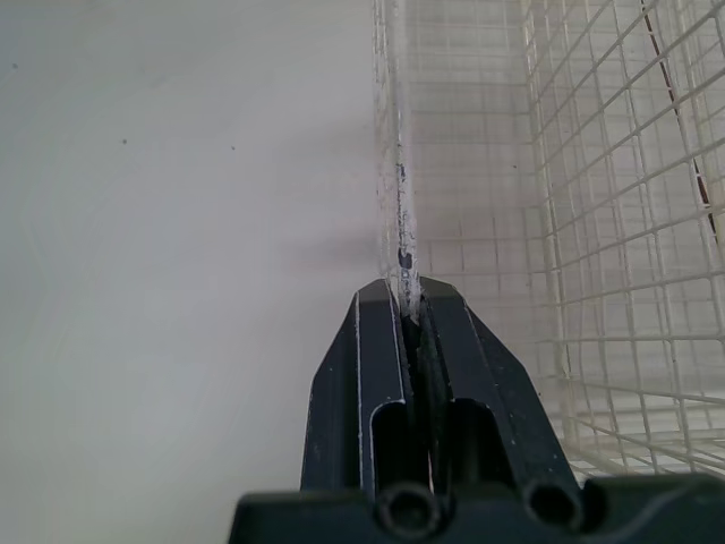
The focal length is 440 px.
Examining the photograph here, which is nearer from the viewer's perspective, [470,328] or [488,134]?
[470,328]

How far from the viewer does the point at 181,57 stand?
0.193 meters

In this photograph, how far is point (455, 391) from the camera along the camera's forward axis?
0.206ft

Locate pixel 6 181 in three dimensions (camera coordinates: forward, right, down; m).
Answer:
(0.178, -0.148, -0.037)

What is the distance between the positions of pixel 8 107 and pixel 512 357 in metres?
0.224

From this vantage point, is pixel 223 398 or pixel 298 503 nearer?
pixel 298 503

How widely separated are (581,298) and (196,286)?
0.161 m

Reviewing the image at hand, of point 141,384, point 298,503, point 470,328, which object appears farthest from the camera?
point 141,384

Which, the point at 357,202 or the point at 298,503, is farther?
the point at 357,202

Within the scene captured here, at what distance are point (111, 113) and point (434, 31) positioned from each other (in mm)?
150

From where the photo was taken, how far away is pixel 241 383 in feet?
0.563

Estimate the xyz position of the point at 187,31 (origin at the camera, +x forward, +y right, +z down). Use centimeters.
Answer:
(19.5, -8.0, -10.8)

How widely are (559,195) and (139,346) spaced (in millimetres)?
187

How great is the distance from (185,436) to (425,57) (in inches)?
7.59

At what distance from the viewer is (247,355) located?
0.174m

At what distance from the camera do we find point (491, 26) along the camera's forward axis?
20.9 centimetres

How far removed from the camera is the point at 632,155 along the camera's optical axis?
0.198 meters

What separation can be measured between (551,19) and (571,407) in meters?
0.180

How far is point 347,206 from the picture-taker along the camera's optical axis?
0.188 meters

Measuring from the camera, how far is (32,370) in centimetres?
16.7

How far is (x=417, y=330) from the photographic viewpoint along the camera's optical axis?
0.265 feet

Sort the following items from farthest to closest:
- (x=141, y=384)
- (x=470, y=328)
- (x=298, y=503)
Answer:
(x=141, y=384) → (x=470, y=328) → (x=298, y=503)

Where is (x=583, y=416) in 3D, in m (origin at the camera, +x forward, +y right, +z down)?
(0.177, 0.088, 0.058)
